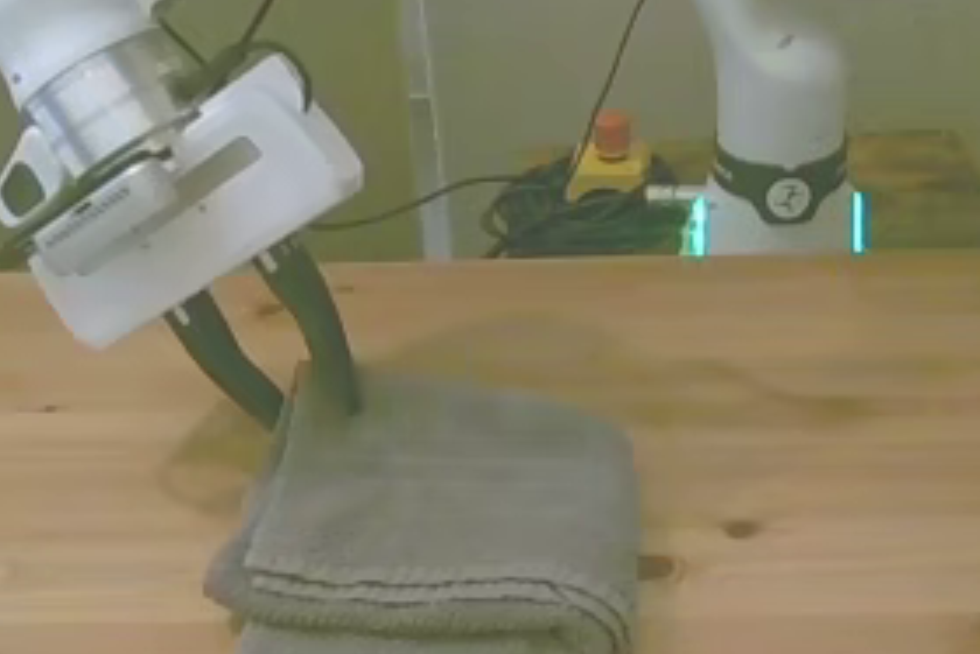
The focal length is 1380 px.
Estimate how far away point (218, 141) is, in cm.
70.5
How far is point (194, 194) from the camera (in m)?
0.718
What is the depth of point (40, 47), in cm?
68.5
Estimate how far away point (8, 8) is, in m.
0.679
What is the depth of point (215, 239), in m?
0.724
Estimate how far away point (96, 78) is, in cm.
68.7
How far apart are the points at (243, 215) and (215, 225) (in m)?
0.018
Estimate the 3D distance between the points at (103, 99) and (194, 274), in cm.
10.2
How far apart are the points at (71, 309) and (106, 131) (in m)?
0.123
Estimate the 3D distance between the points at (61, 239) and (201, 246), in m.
0.085
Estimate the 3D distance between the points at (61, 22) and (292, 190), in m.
0.139
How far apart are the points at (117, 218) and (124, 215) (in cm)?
0.5
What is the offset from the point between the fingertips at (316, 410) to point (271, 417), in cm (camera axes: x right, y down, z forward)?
-2.6, 0.4, 0.2
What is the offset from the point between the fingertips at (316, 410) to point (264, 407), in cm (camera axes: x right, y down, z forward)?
-2.9, -0.2, 0.1
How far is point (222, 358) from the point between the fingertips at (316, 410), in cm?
5.9
